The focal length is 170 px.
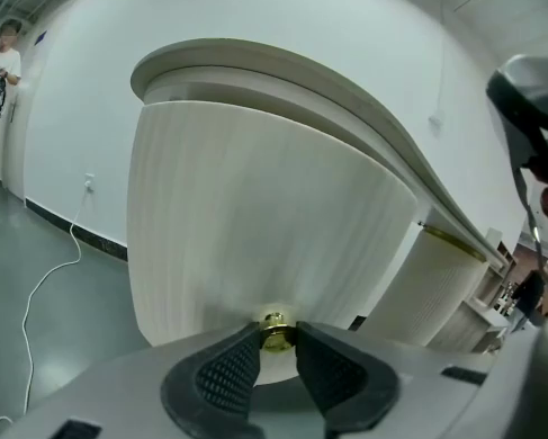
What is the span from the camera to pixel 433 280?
16.26 inches

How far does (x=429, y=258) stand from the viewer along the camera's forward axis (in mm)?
454

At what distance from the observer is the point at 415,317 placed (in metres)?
0.42

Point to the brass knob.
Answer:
[276,326]

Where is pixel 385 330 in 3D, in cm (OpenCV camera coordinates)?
(42.0, 40.6, 48.4)

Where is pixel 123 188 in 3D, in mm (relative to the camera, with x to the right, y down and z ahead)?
(-820, -189, 756)

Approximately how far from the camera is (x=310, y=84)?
10.2 cm

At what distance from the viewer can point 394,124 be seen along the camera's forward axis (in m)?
0.12

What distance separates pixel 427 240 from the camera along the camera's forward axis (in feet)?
1.59

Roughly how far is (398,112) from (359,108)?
91.6cm

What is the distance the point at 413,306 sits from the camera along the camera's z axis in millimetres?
439

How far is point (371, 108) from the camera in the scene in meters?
0.11

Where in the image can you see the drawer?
(254, 222)
